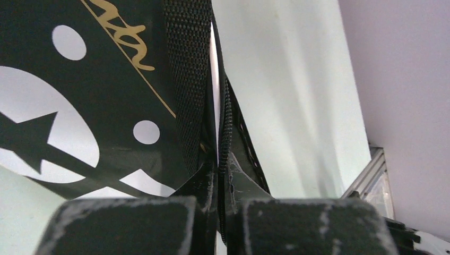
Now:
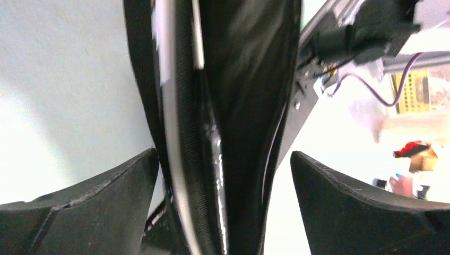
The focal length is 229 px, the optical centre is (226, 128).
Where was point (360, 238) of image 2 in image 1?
on the gripper
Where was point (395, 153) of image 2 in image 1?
out of view
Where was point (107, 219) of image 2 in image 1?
on the gripper
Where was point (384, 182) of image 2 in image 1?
out of view
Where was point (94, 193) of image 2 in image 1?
on the gripper
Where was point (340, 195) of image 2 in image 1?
on the gripper
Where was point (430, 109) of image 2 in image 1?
out of view
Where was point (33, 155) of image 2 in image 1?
out of view
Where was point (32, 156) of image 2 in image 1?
out of view
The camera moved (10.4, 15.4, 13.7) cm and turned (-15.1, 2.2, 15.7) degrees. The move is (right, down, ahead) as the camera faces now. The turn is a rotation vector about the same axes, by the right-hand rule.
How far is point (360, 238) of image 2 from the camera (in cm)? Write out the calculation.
In image 1: it moves with the camera, so can't triangulate
Depth by eye ≈ 7.2 cm
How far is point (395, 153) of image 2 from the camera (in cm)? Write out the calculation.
In image 1: out of view, so can't triangulate
Depth by eye ≈ 78.5 cm
